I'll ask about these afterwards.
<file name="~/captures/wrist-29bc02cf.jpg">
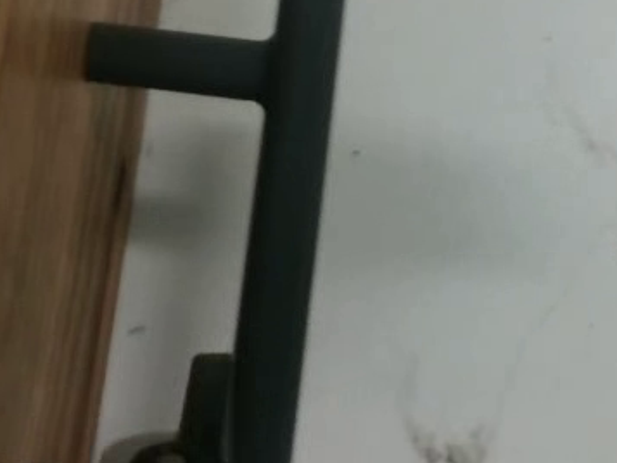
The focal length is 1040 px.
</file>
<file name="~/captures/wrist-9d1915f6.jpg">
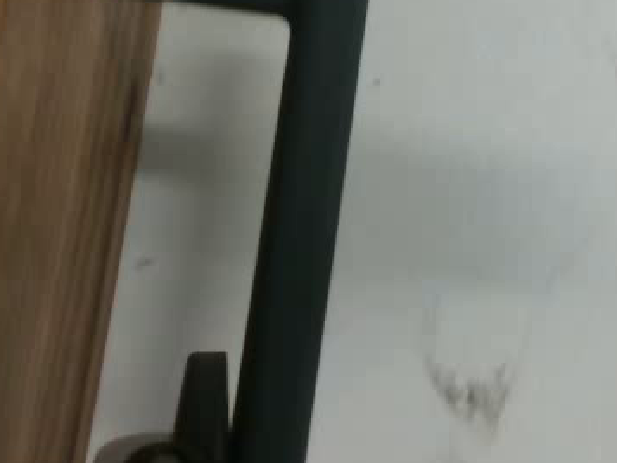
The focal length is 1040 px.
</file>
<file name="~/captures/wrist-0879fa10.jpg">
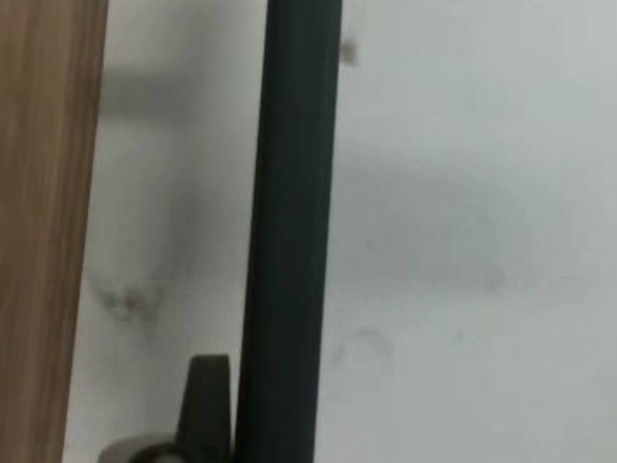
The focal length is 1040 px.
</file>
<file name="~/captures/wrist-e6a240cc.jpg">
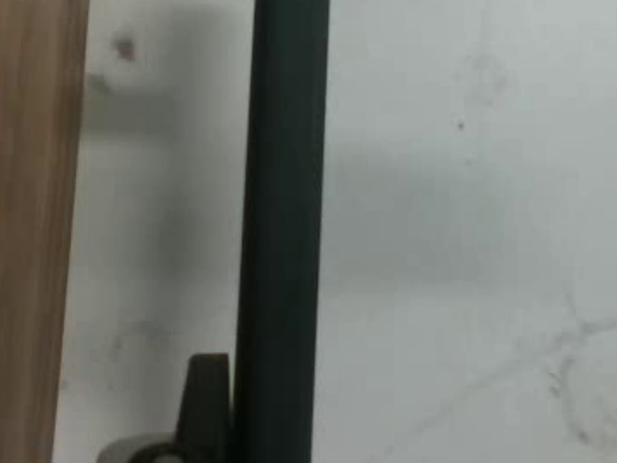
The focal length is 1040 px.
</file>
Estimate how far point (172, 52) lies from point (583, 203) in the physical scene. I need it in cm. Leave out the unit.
11.7
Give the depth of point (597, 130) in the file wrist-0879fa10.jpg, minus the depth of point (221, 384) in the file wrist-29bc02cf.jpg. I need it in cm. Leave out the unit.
11.4
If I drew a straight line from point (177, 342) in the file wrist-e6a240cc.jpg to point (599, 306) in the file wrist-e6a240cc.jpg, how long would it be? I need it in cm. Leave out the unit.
11.1
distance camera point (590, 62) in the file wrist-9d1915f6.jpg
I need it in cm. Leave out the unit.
27.7
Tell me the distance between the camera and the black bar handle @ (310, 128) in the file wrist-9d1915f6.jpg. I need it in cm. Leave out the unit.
20.0
